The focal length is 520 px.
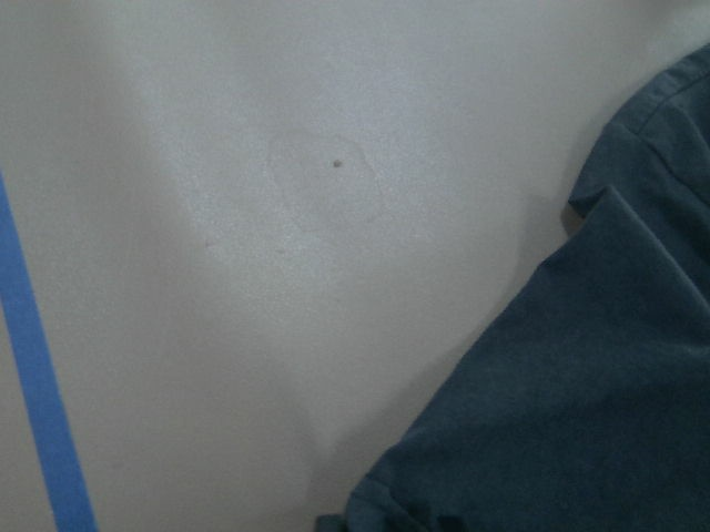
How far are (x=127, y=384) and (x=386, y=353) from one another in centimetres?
8.5

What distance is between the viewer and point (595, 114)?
0.24 meters

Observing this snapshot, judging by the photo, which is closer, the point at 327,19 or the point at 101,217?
the point at 101,217

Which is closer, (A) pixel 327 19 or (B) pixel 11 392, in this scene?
(B) pixel 11 392

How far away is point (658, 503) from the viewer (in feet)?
0.55

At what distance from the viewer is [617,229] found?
202mm

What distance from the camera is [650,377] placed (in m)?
0.18

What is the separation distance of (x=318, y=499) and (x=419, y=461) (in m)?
0.03

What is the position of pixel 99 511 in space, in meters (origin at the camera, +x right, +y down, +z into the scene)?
(-0.074, 0.070, 0.148)

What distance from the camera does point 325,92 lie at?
21.9cm

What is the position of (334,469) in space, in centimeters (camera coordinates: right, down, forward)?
(-0.7, 6.3, 16.2)

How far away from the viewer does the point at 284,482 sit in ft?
0.52

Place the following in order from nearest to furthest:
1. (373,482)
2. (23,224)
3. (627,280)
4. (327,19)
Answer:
(373,482) → (23,224) → (627,280) → (327,19)

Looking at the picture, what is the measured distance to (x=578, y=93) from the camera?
0.801ft

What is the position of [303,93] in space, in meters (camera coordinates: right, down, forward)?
(-0.022, -0.074, 0.217)

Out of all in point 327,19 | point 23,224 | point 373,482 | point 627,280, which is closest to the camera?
point 373,482

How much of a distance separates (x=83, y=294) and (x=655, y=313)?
204 millimetres

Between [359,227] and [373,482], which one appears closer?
[373,482]

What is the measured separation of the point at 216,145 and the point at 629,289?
0.17 metres

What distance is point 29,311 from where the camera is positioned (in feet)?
0.54

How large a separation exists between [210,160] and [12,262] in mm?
75

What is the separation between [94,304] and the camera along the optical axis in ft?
0.56

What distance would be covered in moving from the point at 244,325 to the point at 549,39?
8.05 inches
